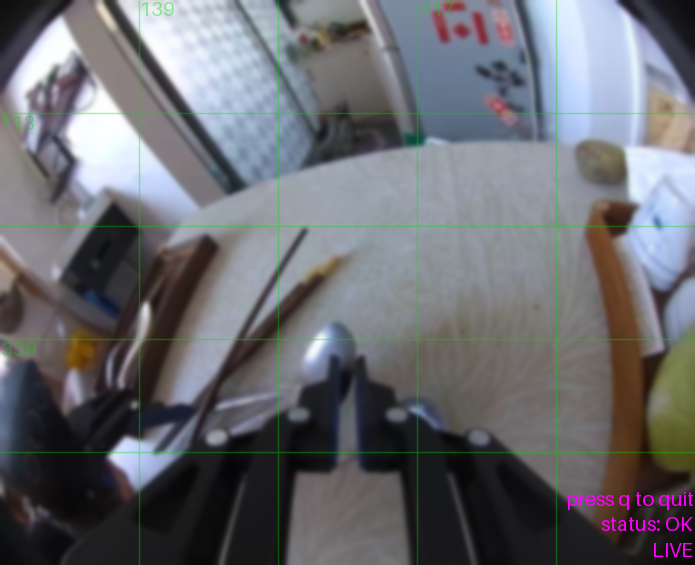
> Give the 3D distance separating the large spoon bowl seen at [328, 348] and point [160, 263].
approximately 0.423 meters
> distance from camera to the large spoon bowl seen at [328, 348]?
approximately 0.131 meters
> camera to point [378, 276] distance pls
approximately 0.207 meters
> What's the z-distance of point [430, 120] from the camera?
approximately 0.630 meters
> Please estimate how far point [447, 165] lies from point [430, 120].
approximately 0.537 meters
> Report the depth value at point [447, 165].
approximately 0.257 meters
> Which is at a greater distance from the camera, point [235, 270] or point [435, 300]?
point [235, 270]
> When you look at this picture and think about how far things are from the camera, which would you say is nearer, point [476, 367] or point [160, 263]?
point [476, 367]
